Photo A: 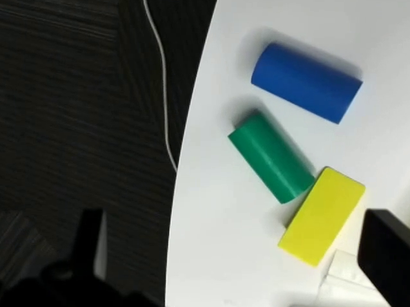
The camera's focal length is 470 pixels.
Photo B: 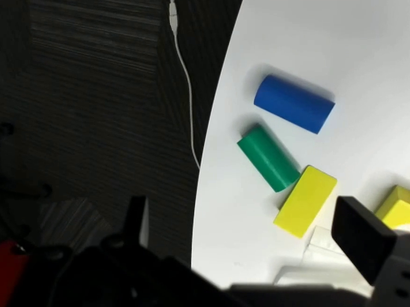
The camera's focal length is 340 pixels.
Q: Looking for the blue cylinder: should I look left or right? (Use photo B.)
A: Right
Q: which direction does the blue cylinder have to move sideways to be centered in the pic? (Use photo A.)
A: Left
